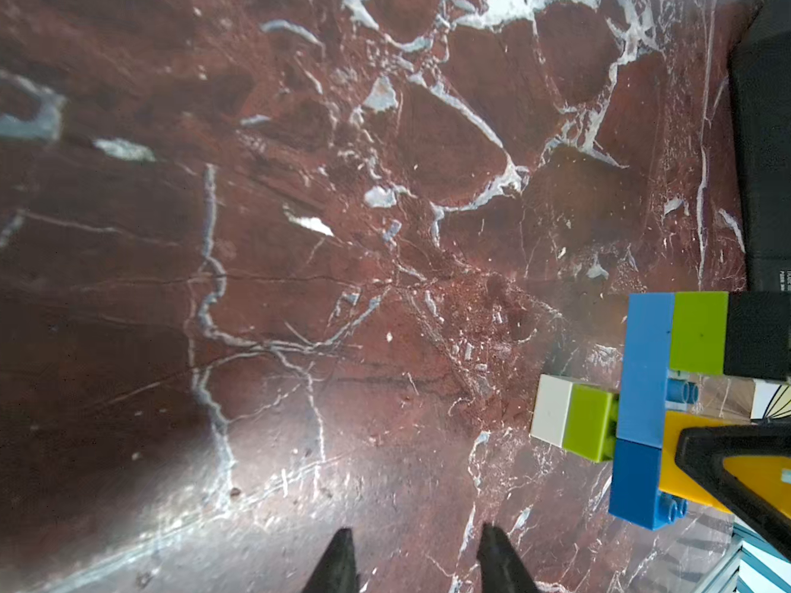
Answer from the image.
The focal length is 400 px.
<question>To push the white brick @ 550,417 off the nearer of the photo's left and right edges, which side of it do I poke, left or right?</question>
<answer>left</answer>
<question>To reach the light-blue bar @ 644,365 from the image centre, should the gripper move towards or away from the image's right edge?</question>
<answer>towards</answer>
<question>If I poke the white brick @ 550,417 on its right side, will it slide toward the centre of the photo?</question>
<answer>yes</answer>
